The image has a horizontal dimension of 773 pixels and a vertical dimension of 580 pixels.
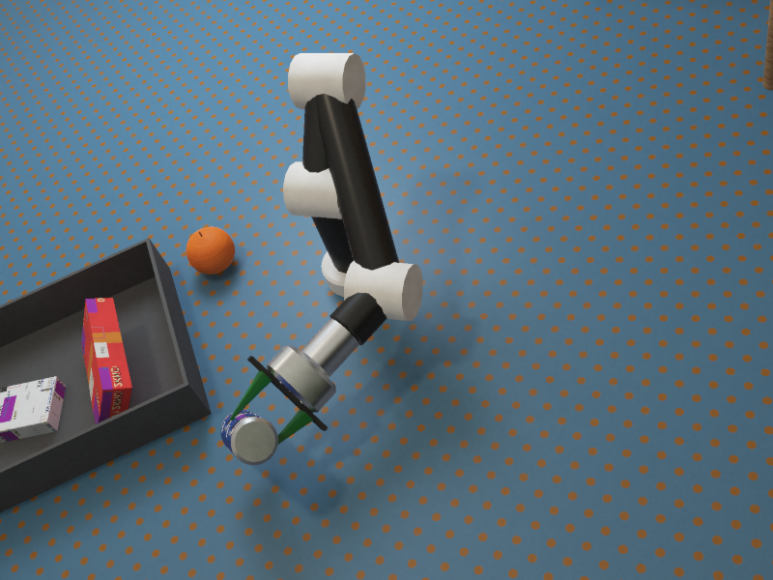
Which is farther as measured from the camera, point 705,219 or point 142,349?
point 142,349

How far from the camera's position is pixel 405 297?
42.56 inches

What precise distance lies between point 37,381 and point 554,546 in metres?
0.77

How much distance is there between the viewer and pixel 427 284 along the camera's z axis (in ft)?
4.14

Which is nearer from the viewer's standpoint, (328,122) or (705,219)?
(328,122)

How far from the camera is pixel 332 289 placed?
1287 mm

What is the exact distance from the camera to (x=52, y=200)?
62.94 inches

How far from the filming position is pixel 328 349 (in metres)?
1.07

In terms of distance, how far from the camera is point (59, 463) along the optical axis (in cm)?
117.9

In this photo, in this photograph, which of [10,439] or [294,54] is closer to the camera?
[10,439]

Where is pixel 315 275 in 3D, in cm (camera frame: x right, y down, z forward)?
(-10.5, -2.2, 132.8)

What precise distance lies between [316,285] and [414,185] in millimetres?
227

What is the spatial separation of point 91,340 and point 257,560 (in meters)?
0.40

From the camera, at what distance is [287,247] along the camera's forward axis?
1.38m

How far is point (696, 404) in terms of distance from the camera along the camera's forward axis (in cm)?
105.0

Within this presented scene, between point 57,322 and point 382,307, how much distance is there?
1.957ft

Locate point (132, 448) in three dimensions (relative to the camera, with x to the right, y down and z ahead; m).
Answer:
(-0.342, 0.213, 1.210)
